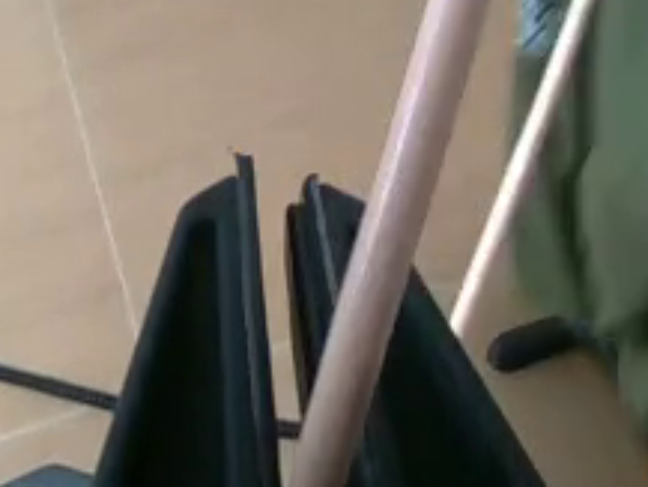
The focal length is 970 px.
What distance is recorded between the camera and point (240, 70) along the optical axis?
1397 mm

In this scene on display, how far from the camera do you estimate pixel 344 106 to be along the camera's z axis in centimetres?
134.2

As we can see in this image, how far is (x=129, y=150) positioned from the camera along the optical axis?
135.6cm

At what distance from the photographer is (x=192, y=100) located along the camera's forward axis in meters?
1.38

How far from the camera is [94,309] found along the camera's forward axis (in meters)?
1.24

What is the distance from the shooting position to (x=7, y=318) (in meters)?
1.25

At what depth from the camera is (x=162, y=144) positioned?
135.2 centimetres

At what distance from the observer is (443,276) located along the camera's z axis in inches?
47.37

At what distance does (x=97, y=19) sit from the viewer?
1.48 metres

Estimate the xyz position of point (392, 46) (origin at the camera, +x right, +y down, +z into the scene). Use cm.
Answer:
(9.2, -27.8, 137.6)

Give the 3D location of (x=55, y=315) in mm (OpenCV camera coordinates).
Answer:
(-357, 94, 1243)
